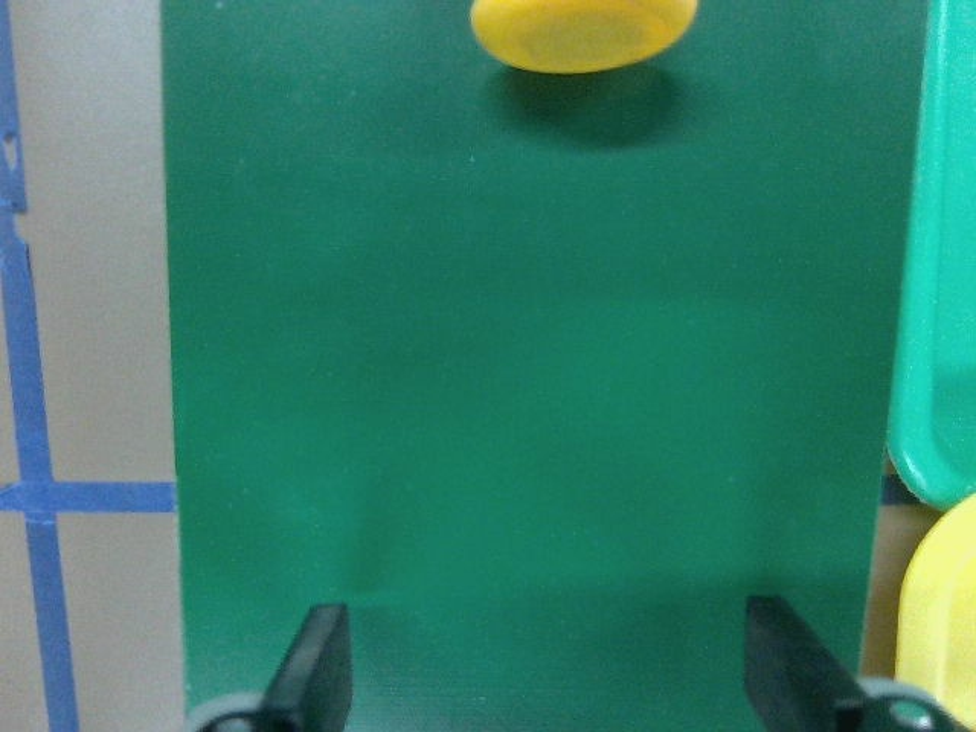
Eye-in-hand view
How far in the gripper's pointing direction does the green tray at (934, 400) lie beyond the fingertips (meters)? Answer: about 0.059 m
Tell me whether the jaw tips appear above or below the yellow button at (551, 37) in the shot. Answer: below
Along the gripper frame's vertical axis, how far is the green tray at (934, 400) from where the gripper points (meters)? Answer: 0.043 m up
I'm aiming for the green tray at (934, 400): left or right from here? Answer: right
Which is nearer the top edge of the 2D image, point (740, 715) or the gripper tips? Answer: the gripper tips
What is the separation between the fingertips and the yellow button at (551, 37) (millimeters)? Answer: about 122 mm
